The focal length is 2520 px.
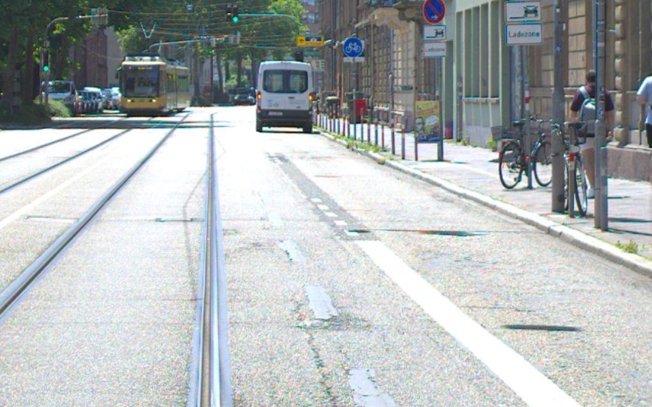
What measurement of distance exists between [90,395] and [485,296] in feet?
22.6

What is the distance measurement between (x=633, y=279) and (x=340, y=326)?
17.5 feet

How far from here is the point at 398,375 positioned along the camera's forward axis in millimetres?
13194

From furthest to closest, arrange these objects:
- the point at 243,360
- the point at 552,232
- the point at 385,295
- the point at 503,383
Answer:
1. the point at 552,232
2. the point at 385,295
3. the point at 243,360
4. the point at 503,383

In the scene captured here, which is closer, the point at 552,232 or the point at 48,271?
the point at 48,271

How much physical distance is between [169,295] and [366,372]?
504 centimetres

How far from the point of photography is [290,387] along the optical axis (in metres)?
12.6

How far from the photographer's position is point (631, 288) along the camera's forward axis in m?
19.9

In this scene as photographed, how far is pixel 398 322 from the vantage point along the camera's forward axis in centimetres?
1625

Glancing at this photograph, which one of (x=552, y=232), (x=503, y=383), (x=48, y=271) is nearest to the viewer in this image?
(x=503, y=383)

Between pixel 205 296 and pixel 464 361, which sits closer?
pixel 464 361

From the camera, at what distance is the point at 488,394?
12550 millimetres

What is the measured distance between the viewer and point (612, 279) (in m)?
20.7

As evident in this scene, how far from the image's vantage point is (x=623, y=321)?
16.9 m

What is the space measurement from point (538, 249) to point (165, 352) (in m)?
10.6

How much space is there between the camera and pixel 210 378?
42.6ft

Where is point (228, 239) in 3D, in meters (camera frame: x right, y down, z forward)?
(-0.96, 0.35, 24.83)

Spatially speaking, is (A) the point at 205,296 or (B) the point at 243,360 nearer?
(B) the point at 243,360

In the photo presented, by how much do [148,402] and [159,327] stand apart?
3672mm

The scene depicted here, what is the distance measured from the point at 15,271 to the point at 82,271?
53cm

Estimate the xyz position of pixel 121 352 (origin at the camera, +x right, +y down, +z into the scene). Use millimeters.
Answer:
(-1151, 835, 14286)

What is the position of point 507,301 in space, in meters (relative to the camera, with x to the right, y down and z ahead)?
(1.32, 0.71, 18.41)

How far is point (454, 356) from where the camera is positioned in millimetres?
14102
